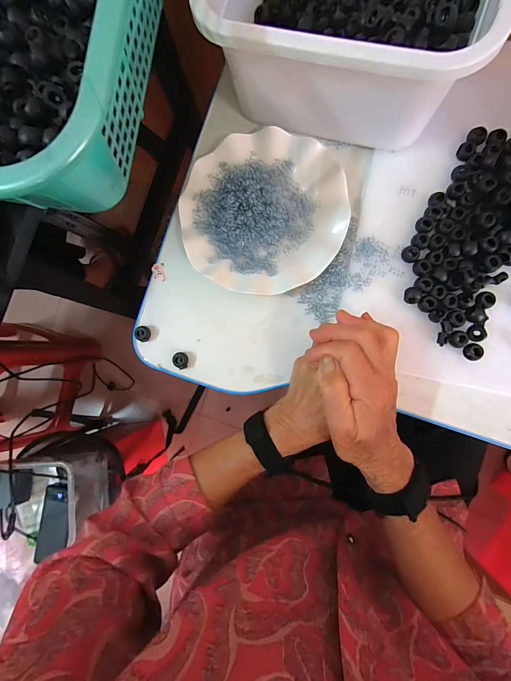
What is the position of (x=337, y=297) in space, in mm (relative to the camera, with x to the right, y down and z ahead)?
(93, -49, 342)

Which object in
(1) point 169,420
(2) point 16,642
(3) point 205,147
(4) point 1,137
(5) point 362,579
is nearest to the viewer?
(2) point 16,642

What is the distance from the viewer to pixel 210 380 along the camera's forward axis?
351 mm

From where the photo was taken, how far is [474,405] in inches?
12.73

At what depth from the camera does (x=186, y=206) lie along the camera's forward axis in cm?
34.6

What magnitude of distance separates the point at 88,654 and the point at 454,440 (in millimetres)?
447

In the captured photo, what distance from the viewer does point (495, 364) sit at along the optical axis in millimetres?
318

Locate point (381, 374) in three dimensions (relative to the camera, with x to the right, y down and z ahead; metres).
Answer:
(0.105, 0.029, 0.253)

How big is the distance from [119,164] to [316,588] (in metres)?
0.39

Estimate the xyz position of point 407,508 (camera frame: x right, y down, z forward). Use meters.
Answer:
(0.128, 0.142, 0.256)

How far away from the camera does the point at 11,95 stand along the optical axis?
0.23 metres

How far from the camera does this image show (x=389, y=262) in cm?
33.0

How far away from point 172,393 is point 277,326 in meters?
0.78

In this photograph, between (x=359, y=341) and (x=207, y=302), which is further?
(x=207, y=302)

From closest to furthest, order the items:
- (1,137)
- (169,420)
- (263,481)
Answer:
1. (1,137)
2. (263,481)
3. (169,420)

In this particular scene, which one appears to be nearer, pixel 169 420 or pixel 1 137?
pixel 1 137

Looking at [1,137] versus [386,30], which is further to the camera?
[386,30]

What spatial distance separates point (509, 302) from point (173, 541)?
420 millimetres

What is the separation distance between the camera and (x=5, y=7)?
0.770ft

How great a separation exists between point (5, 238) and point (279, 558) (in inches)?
14.91

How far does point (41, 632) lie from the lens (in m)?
0.19

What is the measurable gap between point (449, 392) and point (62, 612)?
0.38 meters

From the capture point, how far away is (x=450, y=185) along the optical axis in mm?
328
